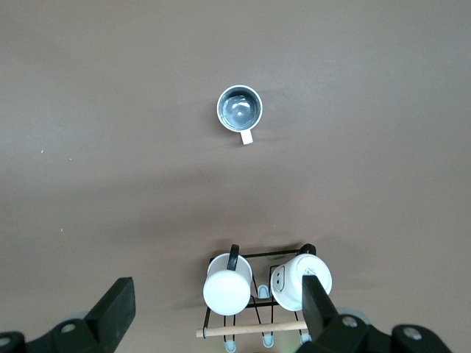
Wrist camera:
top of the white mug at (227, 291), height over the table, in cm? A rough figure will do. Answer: Its top is 15 centimetres up.
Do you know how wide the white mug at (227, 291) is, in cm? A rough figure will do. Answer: 8 centimetres, roughly.
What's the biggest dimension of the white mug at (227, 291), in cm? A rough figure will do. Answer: Estimated 11 centimetres.
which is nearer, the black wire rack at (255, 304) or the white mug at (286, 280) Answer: The white mug is closer to the camera.
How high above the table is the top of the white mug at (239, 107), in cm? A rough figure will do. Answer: Its top is 6 centimetres up.
